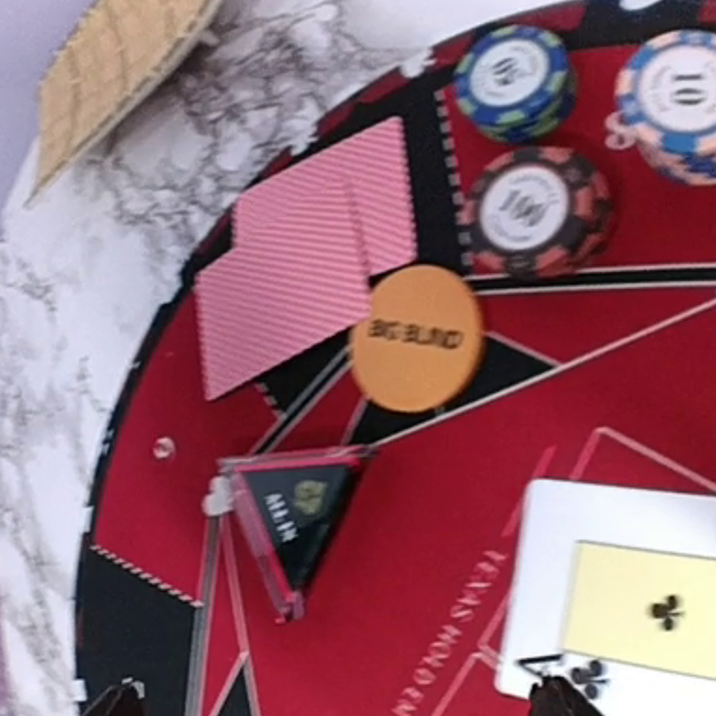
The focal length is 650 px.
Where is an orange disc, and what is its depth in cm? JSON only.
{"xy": [418, 345], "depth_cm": 20.6}
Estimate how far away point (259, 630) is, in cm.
23.2
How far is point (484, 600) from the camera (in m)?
0.18
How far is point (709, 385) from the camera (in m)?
0.15
